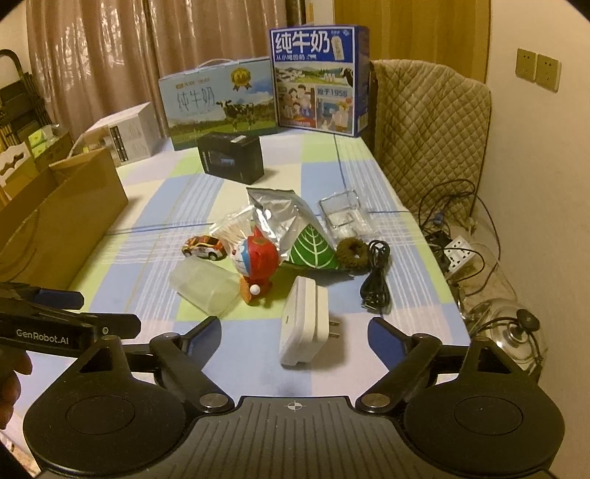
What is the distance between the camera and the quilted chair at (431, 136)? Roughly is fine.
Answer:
~67 cm
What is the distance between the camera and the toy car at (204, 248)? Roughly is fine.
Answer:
~34 cm
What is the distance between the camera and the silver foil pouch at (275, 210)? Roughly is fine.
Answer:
~35 cm
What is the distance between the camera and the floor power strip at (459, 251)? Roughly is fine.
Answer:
~65 cm
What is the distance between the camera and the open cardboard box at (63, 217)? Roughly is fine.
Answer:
~30 cm
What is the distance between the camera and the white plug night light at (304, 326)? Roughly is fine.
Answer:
~20 cm
